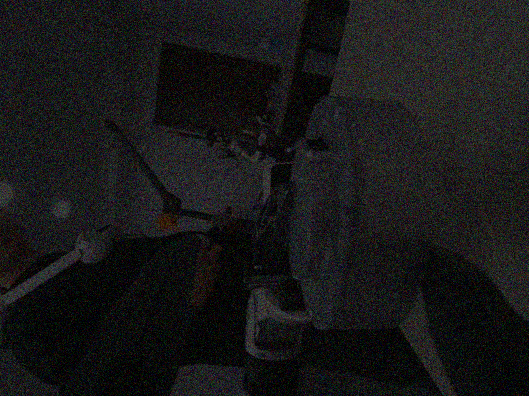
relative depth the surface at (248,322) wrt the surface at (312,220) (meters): 0.192
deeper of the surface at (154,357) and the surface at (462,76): surface at (462,76)
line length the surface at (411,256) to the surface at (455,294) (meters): 0.013
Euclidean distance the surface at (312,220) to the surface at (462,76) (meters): 0.225
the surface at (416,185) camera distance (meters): 0.082
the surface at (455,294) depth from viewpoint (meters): 0.078
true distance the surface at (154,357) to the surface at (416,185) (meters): 0.071
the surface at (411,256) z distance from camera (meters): 0.083
